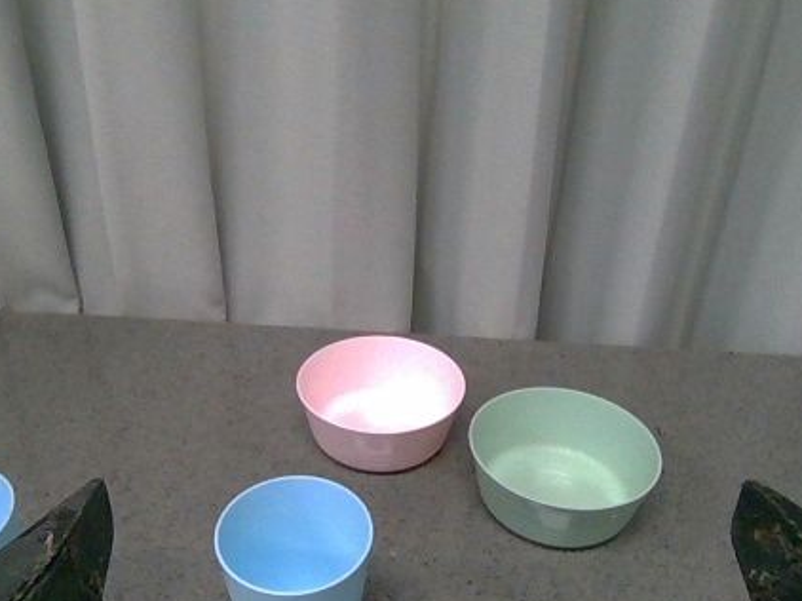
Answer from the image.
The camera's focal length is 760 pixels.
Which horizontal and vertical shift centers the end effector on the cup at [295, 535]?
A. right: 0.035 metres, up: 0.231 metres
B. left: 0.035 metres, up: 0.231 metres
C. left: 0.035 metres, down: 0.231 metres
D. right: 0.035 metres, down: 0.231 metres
C. left: 0.035 metres, down: 0.231 metres

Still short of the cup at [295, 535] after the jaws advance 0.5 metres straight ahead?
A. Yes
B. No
B. No

